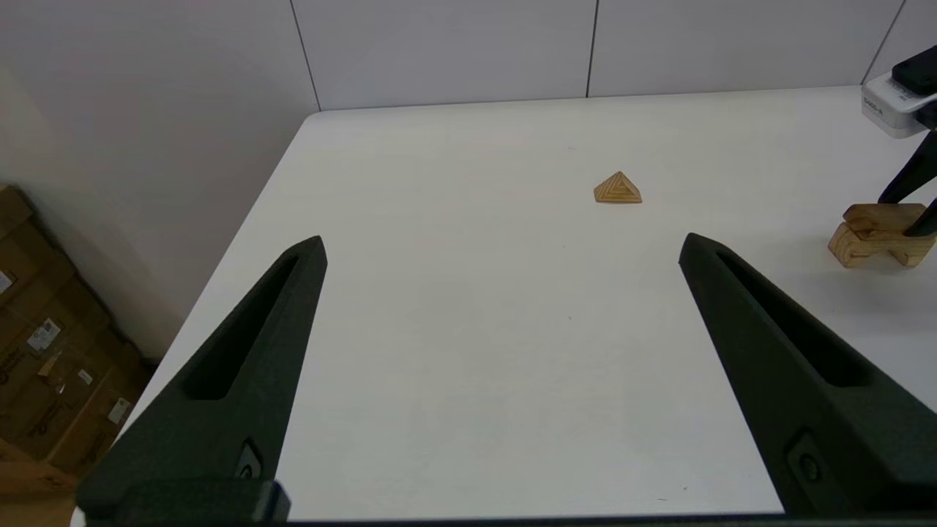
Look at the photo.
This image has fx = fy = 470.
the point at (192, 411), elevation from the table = 22.5 cm.
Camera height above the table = 28.5 cm.
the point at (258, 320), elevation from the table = 21.8 cm.
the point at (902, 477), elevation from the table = 22.1 cm.
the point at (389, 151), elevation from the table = 0.0 cm.
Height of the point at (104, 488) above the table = 22.8 cm.
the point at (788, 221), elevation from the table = 0.0 cm.
